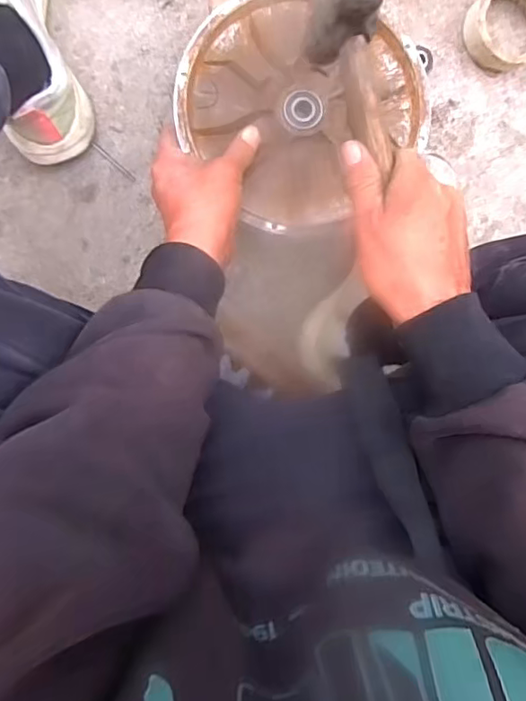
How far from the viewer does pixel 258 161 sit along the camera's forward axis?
1.639ft

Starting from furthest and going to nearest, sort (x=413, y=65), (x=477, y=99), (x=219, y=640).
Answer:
(x=477, y=99) → (x=413, y=65) → (x=219, y=640)

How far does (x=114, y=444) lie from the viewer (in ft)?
0.968

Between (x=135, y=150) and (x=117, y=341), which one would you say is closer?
(x=117, y=341)

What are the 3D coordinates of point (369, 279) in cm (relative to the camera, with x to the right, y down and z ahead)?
(6.6, -4.5, 36.0)

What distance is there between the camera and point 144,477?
0.981 feet

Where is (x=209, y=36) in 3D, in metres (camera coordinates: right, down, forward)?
(-0.046, -0.269, 0.470)

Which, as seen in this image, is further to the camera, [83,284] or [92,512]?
[83,284]

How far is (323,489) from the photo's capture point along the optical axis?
367mm

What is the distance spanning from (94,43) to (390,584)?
1.907 ft

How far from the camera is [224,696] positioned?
248mm

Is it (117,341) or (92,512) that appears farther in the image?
(117,341)

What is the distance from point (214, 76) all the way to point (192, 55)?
30 millimetres

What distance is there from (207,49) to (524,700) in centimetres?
47.8

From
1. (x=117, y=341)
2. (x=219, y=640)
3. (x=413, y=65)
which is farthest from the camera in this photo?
(x=413, y=65)

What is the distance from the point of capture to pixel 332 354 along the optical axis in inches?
23.48

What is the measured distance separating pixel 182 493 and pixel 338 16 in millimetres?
298

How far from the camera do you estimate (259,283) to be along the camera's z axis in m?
0.667

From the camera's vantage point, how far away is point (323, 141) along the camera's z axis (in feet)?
1.596

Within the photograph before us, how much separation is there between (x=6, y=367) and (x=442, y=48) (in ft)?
1.878

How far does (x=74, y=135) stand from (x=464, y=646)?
1.759ft

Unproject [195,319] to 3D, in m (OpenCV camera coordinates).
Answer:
(-0.044, -0.022, 0.386)

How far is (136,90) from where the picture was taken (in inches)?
23.87
